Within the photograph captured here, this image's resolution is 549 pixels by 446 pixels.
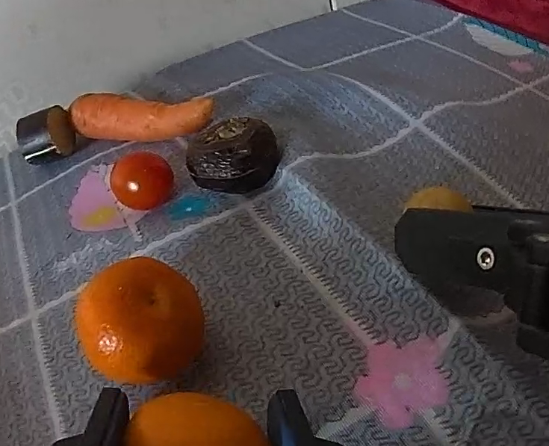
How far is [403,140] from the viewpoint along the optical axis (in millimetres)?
222

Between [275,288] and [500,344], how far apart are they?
0.266 feet

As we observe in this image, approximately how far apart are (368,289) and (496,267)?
63mm

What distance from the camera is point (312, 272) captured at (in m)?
0.17

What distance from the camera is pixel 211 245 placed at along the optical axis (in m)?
0.18

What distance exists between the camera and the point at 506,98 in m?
0.25

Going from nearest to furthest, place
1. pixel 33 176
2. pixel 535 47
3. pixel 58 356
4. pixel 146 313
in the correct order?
1. pixel 146 313
2. pixel 58 356
3. pixel 33 176
4. pixel 535 47

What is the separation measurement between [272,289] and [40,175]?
18.2 centimetres

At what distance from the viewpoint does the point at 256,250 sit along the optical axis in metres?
0.18

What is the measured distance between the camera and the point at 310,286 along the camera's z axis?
0.16m

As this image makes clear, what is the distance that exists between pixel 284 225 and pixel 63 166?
156mm

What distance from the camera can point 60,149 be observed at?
25.6 cm

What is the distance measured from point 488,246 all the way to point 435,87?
0.632ft

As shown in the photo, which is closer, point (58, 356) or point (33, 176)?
point (58, 356)

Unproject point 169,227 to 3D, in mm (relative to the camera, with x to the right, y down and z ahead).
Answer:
(-46, 2, 197)

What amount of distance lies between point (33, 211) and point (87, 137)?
7.2 cm

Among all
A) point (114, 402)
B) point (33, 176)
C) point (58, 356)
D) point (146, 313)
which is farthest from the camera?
point (33, 176)

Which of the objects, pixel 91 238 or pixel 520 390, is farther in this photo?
pixel 91 238

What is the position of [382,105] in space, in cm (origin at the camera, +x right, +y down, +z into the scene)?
(6.2, -6.6, 24.8)

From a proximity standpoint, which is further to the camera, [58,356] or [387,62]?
[387,62]

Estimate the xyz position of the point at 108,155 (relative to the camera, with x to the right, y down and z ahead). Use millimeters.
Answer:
(-97, -42, 259)

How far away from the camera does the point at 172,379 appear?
14.1cm

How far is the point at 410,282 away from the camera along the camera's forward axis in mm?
139
